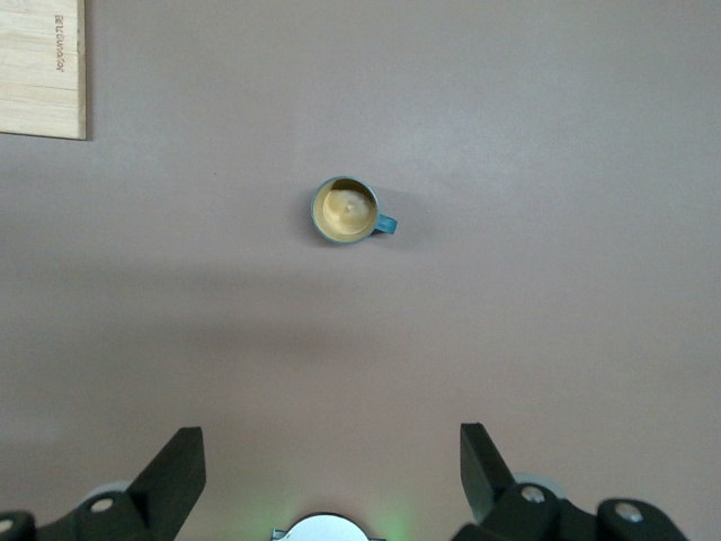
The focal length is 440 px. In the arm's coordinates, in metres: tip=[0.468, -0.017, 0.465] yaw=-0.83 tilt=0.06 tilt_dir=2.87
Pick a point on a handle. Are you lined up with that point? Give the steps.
Handle: pixel (386, 224)
Spot straight below the gripper: (368, 266)
Offset right in the picture ≈ 0.027 m
Offset up in the picture ≈ 0.061 m
Picture right, in the arm's axes = (cos(yaw), sin(yaw)) = (cos(-0.83), sin(-0.83)) = (0.675, -0.738)
Picture up, in the arm's axes = (-sin(yaw), cos(yaw)) = (0.738, 0.675)
Move = offset right × picture right + offset up × picture up = 0.027 × (0.675, -0.738) + 0.061 × (0.738, 0.675) = (0.063, 0.021) m
Target = tip + move = (0.468, -0.017) + (0.063, 0.021) = (0.531, 0.004) m
Length of the move = √(0.063² + 0.021²) = 0.066 m
Lined up (within 0.02 m)? 0.066 ≥ 0.02, so no
